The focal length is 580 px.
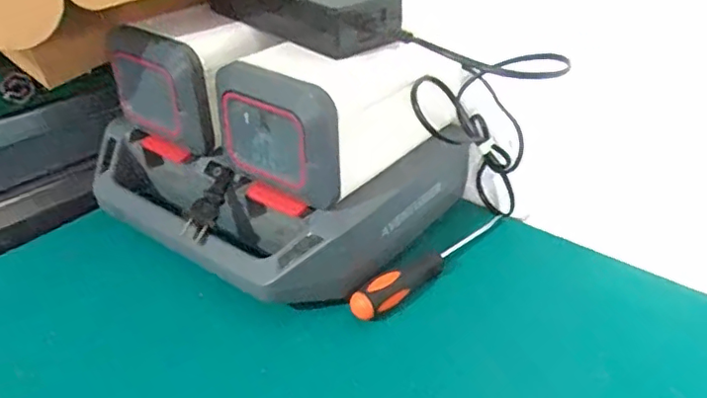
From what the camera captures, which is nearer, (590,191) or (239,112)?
(239,112)

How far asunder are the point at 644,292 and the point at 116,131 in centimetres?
48.8

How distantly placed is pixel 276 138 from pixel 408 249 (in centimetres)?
16.4

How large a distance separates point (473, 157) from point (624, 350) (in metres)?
0.221

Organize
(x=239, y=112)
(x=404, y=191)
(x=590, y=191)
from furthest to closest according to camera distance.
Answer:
(x=590, y=191) > (x=404, y=191) > (x=239, y=112)

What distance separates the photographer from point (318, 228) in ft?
1.393

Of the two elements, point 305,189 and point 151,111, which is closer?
point 305,189

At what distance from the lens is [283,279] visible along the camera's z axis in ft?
1.373

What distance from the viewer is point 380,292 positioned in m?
0.442

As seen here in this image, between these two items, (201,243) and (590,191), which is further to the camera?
(590,191)

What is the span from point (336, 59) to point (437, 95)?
11.8 centimetres

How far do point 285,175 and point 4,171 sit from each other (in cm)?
31.4

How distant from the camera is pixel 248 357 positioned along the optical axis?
51.0 cm

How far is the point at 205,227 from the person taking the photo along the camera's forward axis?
44.8 centimetres

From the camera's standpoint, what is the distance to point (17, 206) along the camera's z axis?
1.964ft

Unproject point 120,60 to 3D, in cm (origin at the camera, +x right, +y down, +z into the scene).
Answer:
(-19.4, -11.5, 50.1)

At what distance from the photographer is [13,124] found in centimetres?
54.9

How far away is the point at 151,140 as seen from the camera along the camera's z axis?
0.528 metres

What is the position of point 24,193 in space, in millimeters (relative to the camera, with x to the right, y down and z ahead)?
(-326, -5, 596)

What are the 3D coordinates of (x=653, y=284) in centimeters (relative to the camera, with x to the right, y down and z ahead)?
(25.7, 7.4, 48.2)

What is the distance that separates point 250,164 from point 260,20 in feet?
0.358

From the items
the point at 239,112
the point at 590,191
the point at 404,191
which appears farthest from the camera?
the point at 590,191

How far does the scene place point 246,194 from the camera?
46.5 cm
